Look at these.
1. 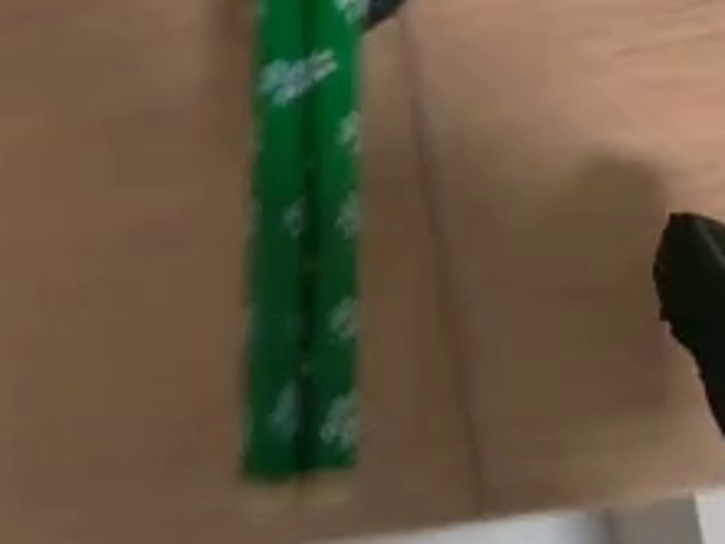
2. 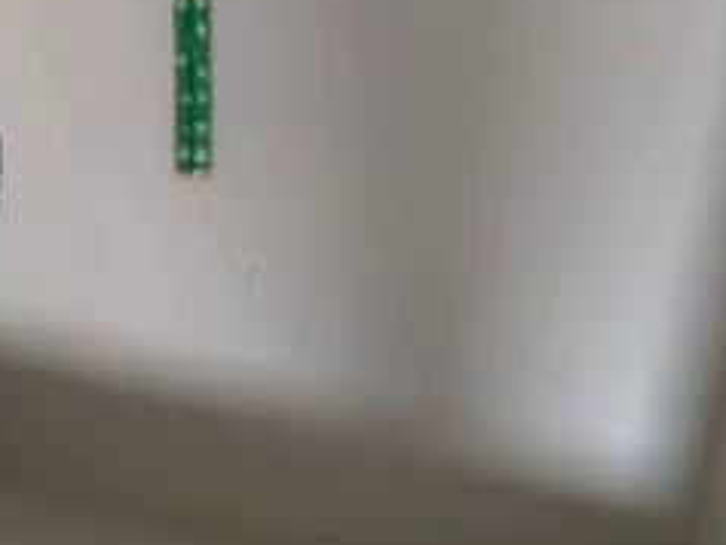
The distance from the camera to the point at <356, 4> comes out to 39.5cm.
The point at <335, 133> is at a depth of 40.8cm.
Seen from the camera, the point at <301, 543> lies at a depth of 43.1cm.
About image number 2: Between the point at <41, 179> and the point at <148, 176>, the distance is 4.8cm.
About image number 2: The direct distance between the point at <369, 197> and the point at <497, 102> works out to 6.4cm.
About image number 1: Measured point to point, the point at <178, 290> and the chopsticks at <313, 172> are 2.8cm apart.
